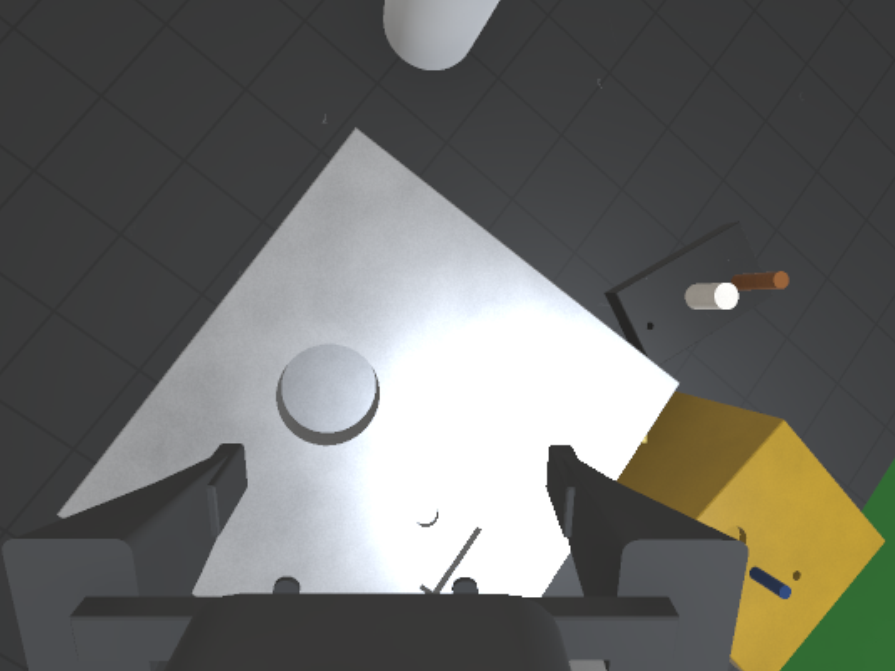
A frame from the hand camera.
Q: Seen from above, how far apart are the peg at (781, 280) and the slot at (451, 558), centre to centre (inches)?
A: 8.0in
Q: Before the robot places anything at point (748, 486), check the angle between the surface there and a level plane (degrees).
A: 0°
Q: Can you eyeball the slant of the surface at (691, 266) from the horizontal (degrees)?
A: 0°
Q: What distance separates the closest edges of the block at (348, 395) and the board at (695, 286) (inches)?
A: 1.0in
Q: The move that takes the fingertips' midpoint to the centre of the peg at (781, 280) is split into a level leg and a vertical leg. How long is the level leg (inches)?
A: 8.1in
